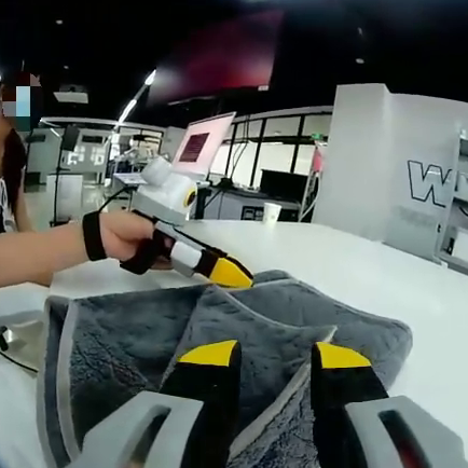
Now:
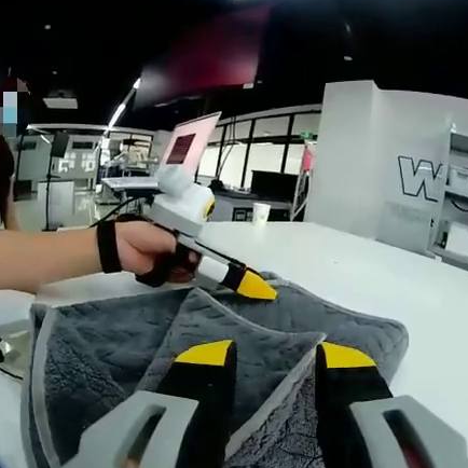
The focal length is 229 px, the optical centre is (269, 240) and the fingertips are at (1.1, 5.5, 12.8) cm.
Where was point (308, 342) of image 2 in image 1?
[320, 336]
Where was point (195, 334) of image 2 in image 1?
[216, 328]
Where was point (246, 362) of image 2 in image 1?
[265, 355]
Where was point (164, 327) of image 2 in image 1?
[182, 321]
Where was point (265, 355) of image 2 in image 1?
[281, 348]
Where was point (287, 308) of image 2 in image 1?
[299, 306]
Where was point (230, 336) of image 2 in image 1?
[244, 333]
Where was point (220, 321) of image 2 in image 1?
[237, 317]
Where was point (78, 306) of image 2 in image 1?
[93, 299]
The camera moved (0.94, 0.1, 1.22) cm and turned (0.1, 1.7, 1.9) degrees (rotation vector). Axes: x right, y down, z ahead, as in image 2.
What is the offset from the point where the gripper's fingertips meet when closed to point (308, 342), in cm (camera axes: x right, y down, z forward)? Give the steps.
Match in image 1: (320, 336)
Lens distortion: small
Corrected for the turn = (320, 336) rotated by (-0.1, -1.7, -1.9) degrees = (316, 334)
Parallax in x = 316 − 308 = 8 px, too small to triangulate
Depth by eye ≈ 17.1 cm
Right of the camera ≈ 3.1 cm
Down from the camera ≈ 8.3 cm
From the fingertips = (right, down, depth) − fingertips = (3.1, 8.3, 17.1) − (1.1, 5.5, 12.8) = (2.0, 2.8, 4.3) cm
Would the fingertips close on that exact spot? no
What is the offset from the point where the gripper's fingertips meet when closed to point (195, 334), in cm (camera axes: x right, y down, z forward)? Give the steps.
Match in image 1: (216, 328)
Lens distortion: too large to triangulate
Depth by eye ≈ 16.4 cm
Right of the camera ≈ -5.9 cm
Down from the camera ≈ 7.5 cm
From the fingertips = (right, down, depth) − fingertips = (-5.9, 7.5, 16.4) − (1.1, 5.5, 12.8) = (-7.0, 2.0, 3.6) cm
Would the fingertips close on that exact spot? no
